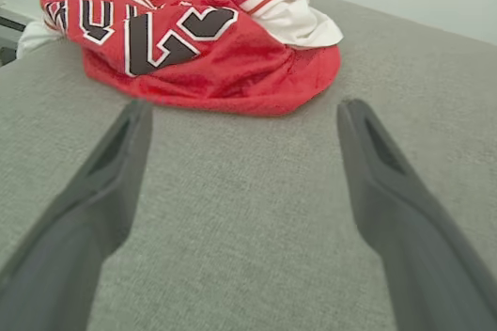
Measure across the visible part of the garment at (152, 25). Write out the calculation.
Real span ≈ 24.1 cm
Endpoints: (42, 13), (335, 47)
Span in the image = sqrt((335 - 42)^2 + (47 - 13)^2) = 295 px
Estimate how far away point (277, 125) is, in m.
0.314
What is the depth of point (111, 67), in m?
0.334
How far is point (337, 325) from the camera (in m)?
0.218
